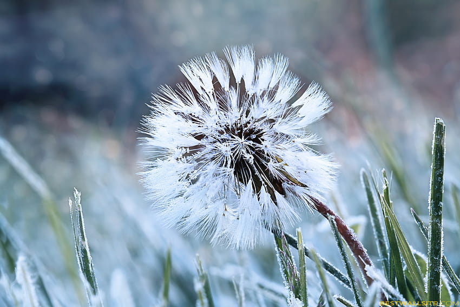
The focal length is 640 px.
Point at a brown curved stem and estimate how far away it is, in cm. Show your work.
Location: (348, 238)
Endpoints: (312, 197), (373, 280)
Apparent size = √((373 - 312)² + (280 - 197)²) = 103 px
Real size ≈ 2.1 cm
Distance from the camera = focal length · real size / apparent size = 640 · 2.1 / 103 = 13.0 cm
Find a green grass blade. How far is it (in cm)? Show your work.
Location: (436, 212)
Endpoints: (433, 300), (439, 118)
Apparent size = √((439 - 433)² + (300 - 118)²) = 182 px
Real size ≈ 3.4 cm
Distance from the camera = focal length · real size / apparent size = 640 · 3.4 / 182 = 12.0 cm
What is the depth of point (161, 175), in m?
0.14
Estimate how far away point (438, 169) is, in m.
0.12
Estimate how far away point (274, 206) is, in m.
0.13
